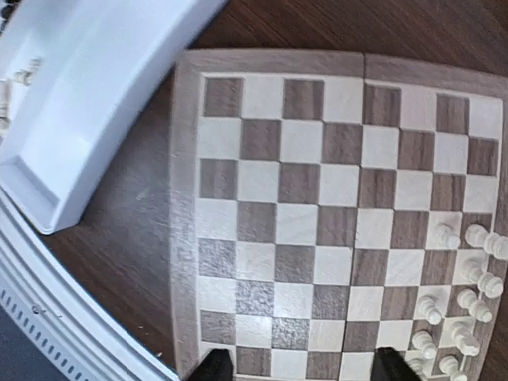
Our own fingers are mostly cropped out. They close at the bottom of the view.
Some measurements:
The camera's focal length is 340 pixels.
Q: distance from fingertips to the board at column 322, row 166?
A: 16.7 cm
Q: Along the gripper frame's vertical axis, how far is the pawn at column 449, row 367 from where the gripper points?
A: down 16.0 cm
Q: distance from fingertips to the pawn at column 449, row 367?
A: 23.1 cm
